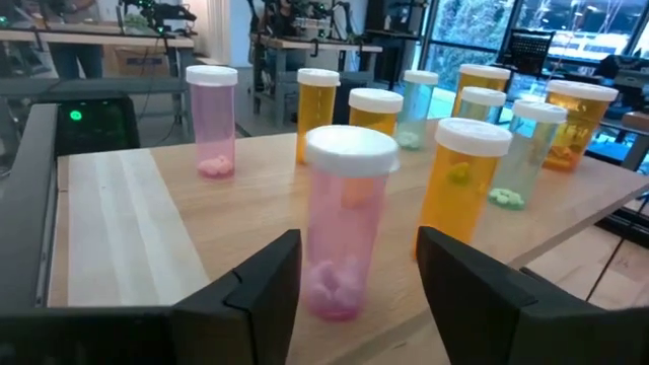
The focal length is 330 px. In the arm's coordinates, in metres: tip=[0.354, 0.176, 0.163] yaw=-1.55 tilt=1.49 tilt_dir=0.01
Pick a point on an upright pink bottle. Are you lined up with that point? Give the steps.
Upright pink bottle: pixel (348, 219)
Where the gripper would land if lowered straight down: (358, 242)
Offset right in the picture: about -0.004 m
Offset up in the picture: about -0.002 m
Picture right, in the arm's axes = (cos(yaw), sin(yaw)) = (cos(-1.55), sin(-1.55)) = (0.021, -1.000)
Picture up, in the arm's axes = (-sin(yaw), cos(yaw)) = (1.000, 0.021)
Move = offset right * picture right + offset up * picture up = -0.004 * (0.021, -1.000) + (-0.002) * (1.000, 0.021) = (-0.002, 0.004) m
New position = tip + move = (0.354, 0.176) + (-0.002, 0.004) = (0.352, 0.180) m
Length of the move = sqrt((-0.002)^2 + 0.004^2) = 0.004 m
Lined up (within 0.02 m)? 0.004 < 0.02, so yes
